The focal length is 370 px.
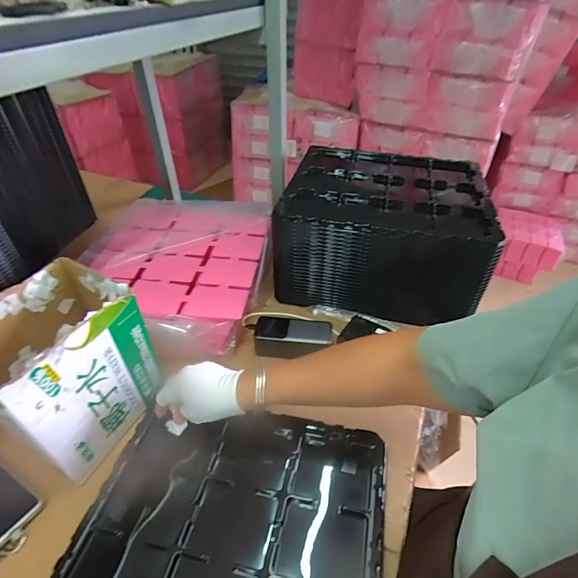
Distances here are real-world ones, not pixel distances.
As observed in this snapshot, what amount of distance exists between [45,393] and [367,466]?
389 mm

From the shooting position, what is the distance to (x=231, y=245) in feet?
2.459

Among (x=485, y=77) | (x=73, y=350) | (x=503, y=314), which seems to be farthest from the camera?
(x=485, y=77)

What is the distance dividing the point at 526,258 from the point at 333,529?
6.983 feet

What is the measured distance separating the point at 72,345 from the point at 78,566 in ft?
0.776

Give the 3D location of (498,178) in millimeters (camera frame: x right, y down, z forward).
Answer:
(1290, -675, 2317)

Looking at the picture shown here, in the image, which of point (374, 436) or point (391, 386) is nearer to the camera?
point (391, 386)

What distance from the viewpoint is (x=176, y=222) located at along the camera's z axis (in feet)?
2.643

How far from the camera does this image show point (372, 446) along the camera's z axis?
1.599 feet

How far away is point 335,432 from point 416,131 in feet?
6.465

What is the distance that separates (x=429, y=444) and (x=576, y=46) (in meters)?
2.151

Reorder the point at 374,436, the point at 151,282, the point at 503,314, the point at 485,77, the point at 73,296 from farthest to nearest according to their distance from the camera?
the point at 485,77 → the point at 151,282 → the point at 73,296 → the point at 374,436 → the point at 503,314

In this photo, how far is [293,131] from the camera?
2.068m

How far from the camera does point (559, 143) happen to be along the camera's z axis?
6.805ft

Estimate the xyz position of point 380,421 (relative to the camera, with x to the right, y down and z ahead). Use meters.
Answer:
(0.134, 0.196, 0.544)

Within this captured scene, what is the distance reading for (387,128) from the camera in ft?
6.787

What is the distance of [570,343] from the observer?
245 millimetres

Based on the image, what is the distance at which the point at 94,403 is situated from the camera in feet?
1.563

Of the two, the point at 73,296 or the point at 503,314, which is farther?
the point at 73,296

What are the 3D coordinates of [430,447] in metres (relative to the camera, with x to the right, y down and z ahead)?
(0.332, 0.370, 0.860)

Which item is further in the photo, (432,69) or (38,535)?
(432,69)

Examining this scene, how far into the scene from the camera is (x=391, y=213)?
66.5cm

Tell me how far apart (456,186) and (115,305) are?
66.5cm
